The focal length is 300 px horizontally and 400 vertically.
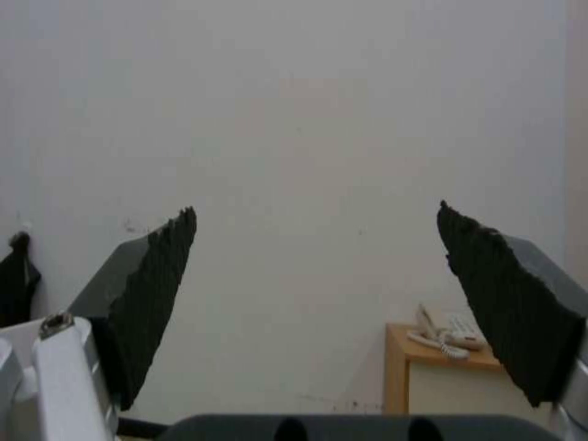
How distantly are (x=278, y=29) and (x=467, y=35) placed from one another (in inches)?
25.71

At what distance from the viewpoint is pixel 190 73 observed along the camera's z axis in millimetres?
1143

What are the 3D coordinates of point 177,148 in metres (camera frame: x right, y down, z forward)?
(-0.464, -0.211, 1.154)

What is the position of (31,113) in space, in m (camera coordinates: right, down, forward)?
(-1.132, -0.345, 1.257)

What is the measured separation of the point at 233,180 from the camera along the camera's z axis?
1.119 m

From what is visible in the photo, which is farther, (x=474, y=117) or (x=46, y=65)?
(x=46, y=65)

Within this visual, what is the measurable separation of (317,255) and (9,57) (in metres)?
1.455

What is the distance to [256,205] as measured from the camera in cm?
110.3

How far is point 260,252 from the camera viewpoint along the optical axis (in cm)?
110.1

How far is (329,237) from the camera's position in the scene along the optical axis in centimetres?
106.0

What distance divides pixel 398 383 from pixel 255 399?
56.5 centimetres

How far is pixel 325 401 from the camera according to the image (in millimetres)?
1055

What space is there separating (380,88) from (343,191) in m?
0.298

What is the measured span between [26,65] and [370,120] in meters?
1.440

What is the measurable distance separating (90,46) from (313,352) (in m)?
1.276

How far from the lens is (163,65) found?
45.65 inches

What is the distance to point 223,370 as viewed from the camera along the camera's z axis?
3.701ft

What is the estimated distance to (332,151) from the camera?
3.484 feet

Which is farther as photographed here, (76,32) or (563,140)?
(76,32)

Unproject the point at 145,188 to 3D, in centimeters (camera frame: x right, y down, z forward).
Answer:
(-60.1, -9.5, 117.7)
